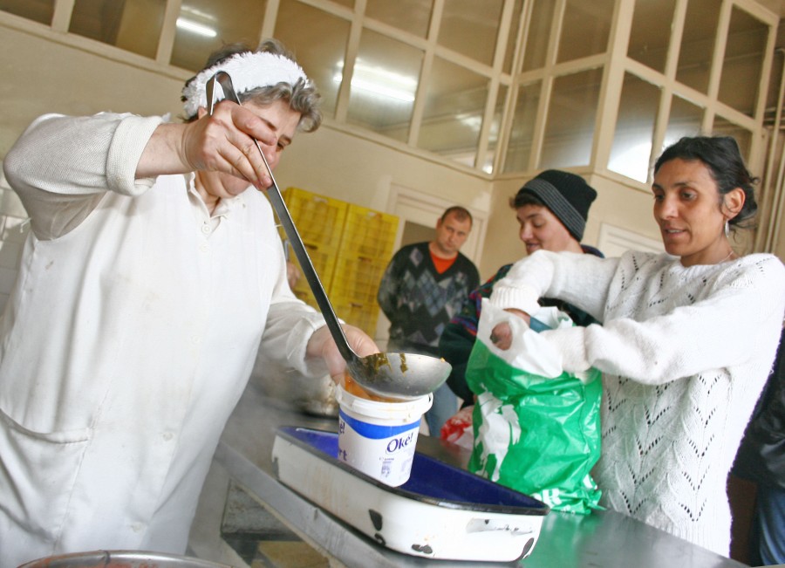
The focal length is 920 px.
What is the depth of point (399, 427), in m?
1.145
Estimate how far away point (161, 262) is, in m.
1.290
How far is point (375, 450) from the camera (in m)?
1.137
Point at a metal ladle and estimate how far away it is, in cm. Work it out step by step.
Position in the image: (369, 366)
Endpoints: (207, 84), (411, 398)
Span in the image = √((411 - 207)² + (398 - 84)²) = 374 px
Real span ≈ 46.9 cm
Depth = focal length · real span / span in the image = 920 · 46.9 / 374 = 115.4 cm
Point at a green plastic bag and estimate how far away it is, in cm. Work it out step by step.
Position in the image: (534, 415)
Endpoints: (485, 300), (569, 511)
Span in the image = √((569 - 485)² + (511 - 300)²) = 227 px
Real span ≈ 33.2 cm
Depth = focal length · real span / span in the image = 920 · 33.2 / 227 = 134.6 cm
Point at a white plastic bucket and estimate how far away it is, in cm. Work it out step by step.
Position in the image: (379, 434)
Endpoints: (336, 393), (411, 465)
Span in the image = √((411 - 336)² + (465 - 393)²) = 104 px
Real span ≈ 13.0 cm
Depth = focal length · real span / span in the image = 920 · 13.0 / 104 = 115.0 cm
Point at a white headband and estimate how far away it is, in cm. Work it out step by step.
Position in the image: (242, 77)
Endpoints: (182, 93), (296, 64)
Span in the image = √((296 - 182)² + (93 - 64)²) = 118 px
Real span ≈ 17.3 cm
Depth = focal length · real span / span in the image = 920 · 17.3 / 118 = 134.9 cm
